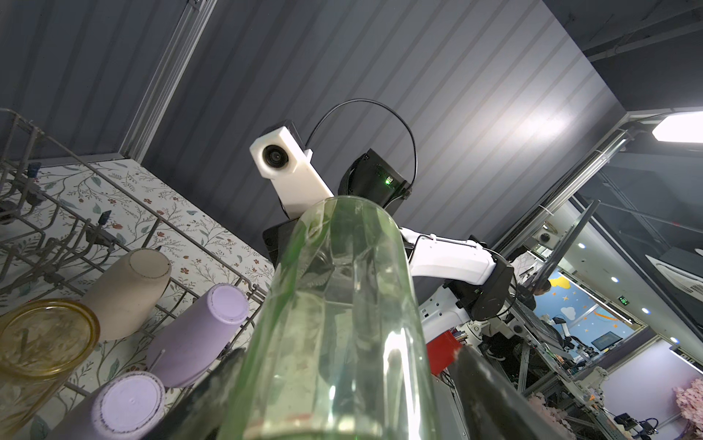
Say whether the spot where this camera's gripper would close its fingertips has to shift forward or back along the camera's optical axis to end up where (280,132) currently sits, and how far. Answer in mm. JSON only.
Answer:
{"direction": "forward", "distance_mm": 103}

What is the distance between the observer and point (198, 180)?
73.4 centimetres

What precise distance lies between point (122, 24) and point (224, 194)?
39.3 centimetres

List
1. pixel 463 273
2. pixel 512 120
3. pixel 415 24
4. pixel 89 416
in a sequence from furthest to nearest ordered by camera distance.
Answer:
pixel 512 120, pixel 415 24, pixel 463 273, pixel 89 416

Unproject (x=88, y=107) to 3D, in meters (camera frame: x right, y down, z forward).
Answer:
(-0.575, -0.230, 0.536)

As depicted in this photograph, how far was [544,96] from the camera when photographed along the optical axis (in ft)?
2.11

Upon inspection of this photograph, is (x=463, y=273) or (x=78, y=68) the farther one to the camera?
(x=78, y=68)

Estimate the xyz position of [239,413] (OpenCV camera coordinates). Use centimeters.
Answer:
(-3.0, 4.9, 6.7)

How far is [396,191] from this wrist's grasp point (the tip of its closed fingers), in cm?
23.0

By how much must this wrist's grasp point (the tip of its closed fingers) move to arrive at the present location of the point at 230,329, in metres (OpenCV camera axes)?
(-0.158, 0.082, 0.229)

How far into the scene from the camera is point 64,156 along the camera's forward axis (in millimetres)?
556

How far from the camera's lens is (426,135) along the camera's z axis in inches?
26.70

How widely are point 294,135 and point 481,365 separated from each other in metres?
0.20

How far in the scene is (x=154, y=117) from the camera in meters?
0.68

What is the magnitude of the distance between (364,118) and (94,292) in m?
0.61

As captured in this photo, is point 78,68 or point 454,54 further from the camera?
point 454,54

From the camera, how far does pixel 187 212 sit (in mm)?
663

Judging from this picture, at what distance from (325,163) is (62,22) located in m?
0.53

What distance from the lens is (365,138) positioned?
0.68m

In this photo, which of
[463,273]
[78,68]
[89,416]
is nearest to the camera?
[89,416]

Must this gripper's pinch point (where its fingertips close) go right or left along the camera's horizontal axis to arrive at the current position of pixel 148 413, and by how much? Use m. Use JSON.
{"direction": "left", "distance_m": 0.183}

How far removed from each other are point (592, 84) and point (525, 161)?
0.22 metres

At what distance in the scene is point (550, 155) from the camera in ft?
2.25

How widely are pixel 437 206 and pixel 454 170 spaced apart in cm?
10.7

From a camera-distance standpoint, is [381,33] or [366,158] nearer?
[366,158]

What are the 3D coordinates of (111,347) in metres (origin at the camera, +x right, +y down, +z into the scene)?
(-0.349, 0.173, 0.356)

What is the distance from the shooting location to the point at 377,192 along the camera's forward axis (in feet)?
0.96
